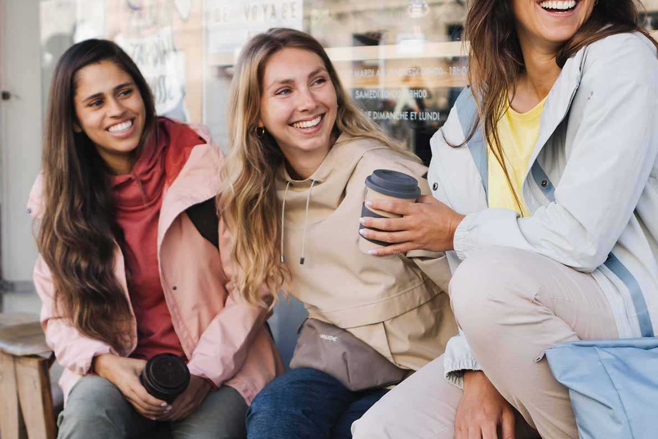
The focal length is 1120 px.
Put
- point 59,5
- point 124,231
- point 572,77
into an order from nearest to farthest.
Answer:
1. point 572,77
2. point 124,231
3. point 59,5

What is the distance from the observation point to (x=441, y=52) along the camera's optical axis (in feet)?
11.2

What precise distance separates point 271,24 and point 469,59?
1778 millimetres

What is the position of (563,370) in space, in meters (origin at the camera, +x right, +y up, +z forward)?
(0.37, -0.23, 1.71)

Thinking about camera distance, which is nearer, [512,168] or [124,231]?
[512,168]

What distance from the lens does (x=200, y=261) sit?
3024mm

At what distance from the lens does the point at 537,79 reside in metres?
2.28

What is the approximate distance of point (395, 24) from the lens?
3.59 meters

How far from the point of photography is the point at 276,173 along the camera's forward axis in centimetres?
276

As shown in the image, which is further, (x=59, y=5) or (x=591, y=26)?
(x=59, y=5)

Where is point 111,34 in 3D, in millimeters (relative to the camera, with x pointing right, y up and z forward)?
(-912, 779, 4847)

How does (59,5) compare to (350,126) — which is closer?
(350,126)

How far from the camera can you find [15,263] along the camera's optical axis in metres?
5.62

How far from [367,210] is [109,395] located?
100 centimetres

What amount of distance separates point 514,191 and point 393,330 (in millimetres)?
517

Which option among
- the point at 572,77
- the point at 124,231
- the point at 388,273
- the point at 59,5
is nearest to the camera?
the point at 572,77

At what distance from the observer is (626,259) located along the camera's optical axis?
2007 mm

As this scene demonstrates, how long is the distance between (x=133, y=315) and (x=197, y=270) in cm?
21

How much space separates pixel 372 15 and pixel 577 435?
6.82 feet

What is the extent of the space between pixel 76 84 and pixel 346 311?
3.44ft

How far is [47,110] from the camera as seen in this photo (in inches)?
121

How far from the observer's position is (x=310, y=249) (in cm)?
270

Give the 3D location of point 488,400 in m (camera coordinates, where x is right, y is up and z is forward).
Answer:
(0.29, -0.33, 2.02)
